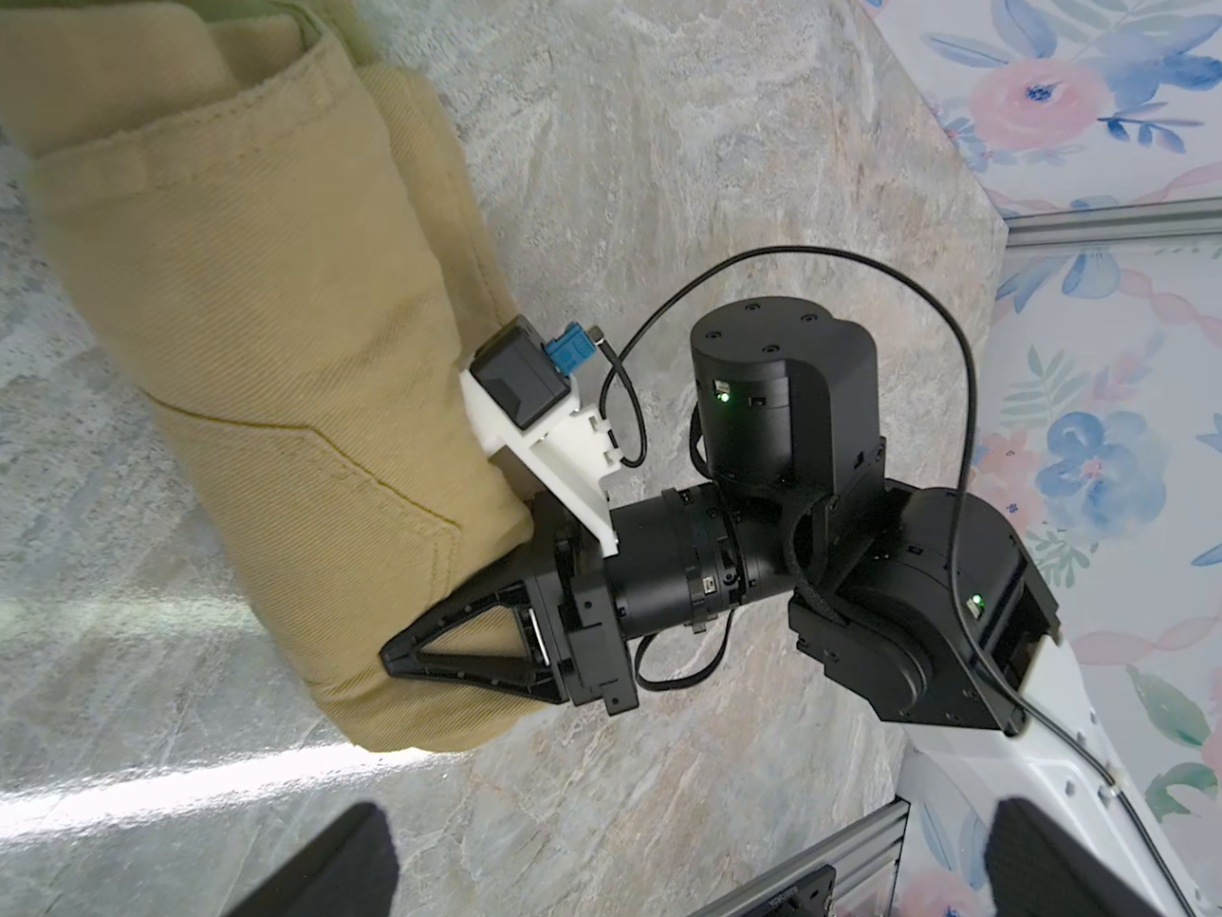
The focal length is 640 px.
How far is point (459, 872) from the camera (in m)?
0.349
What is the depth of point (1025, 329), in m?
0.818
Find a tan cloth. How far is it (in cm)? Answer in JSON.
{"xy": [259, 232], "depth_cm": 17.0}
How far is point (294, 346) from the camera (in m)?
0.183
